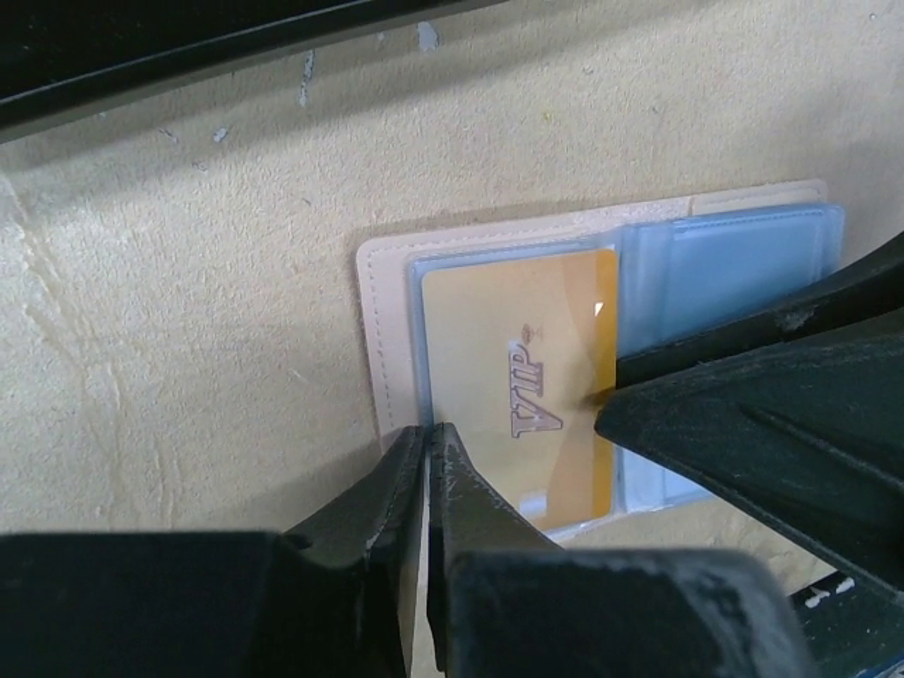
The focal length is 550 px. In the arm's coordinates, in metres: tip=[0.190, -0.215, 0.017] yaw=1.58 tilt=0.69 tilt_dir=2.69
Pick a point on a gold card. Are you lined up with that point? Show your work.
Gold card: at (523, 332)
Where the gripper would land if lowered vertically: (421, 428)
Error right in the picture ~ 0.027 m
Error up in the picture ~ 0.026 m
Picture right, in the arm's axes = (cos(yaw), sin(yaw)) = (cos(1.58), sin(1.58)) = (-0.009, 1.000)
Picture up, in the arm's axes = (-sin(yaw), cos(yaw)) = (-1.000, -0.009)
Move = error right * picture right + error up * picture up = 0.027 * (-0.009, 1.000) + 0.026 * (-1.000, -0.009) = (-0.026, 0.027) m
Goal = tip + move = (0.190, -0.215) + (-0.026, 0.027) = (0.164, -0.188) m
Distance to move = sqrt((-0.026)**2 + 0.027**2) = 0.037 m
Lined up (within 0.02 m)? 0.037 >= 0.02, so no
